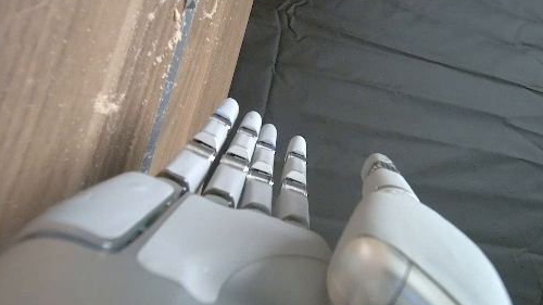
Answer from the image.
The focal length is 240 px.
How far back from the lens is the spot at pixel column 228, row 55 (cm)? Round it.
Answer:
45 centimeters
From where this photo was taken, how far away is the spot at pixel column 13, row 90 (cm)? Round it.
Answer:
11 centimeters
In terms of distance to the camera, which is greater: the spot at pixel column 507, row 236 or the spot at pixel column 47, row 181?
Answer:
the spot at pixel column 507, row 236
Measure how far the spot at pixel column 461, row 59 and the spot at pixel column 426, row 138 are from each other. I need it in cm. Round it.
Answer:
20 centimeters
